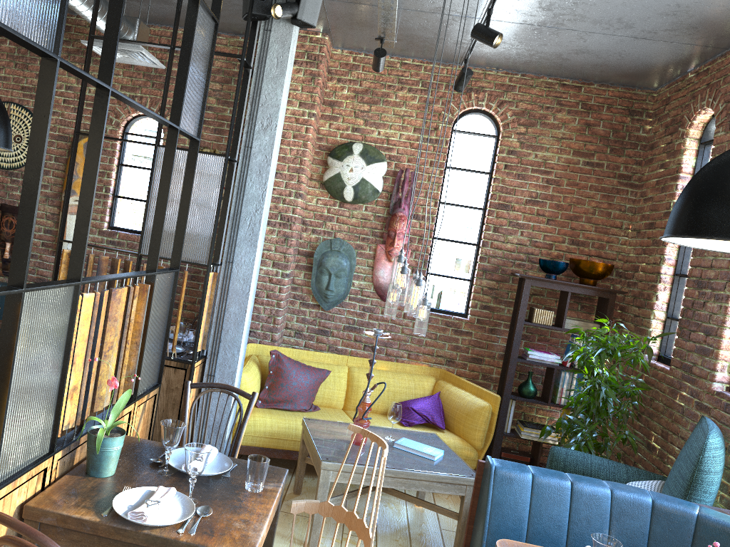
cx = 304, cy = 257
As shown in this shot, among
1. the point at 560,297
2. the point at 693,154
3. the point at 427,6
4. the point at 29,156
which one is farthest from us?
the point at 560,297

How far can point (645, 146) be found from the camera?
512 centimetres

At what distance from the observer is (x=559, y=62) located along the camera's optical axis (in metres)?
4.82

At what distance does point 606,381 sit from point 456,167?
7.17ft

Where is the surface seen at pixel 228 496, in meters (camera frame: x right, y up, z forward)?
(-0.28, -0.87, 2.28)

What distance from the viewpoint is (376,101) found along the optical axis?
5.36 meters

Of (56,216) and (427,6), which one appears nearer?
(427,6)

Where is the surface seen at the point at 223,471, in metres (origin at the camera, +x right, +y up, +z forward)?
(-0.32, -0.84, 2.47)

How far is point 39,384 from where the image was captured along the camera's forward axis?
79.0 inches

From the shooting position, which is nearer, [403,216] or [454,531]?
[454,531]

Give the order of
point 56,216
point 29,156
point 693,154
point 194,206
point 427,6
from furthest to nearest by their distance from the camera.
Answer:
1. point 56,216
2. point 693,154
3. point 427,6
4. point 194,206
5. point 29,156

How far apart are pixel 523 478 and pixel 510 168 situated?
121 inches

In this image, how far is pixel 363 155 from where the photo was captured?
5.25 meters

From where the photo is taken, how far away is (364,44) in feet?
17.0

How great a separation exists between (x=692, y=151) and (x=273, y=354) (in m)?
3.33

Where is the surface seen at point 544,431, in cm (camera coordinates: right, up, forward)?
(166, -121, 436)

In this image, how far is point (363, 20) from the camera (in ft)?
15.1

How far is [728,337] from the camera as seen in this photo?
357cm

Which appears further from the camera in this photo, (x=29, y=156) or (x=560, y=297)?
(x=560, y=297)

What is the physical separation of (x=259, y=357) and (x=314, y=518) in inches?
67.8

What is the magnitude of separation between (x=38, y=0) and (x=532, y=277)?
414 cm

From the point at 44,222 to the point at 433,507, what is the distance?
13.6ft

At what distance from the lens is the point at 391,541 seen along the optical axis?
3704 mm
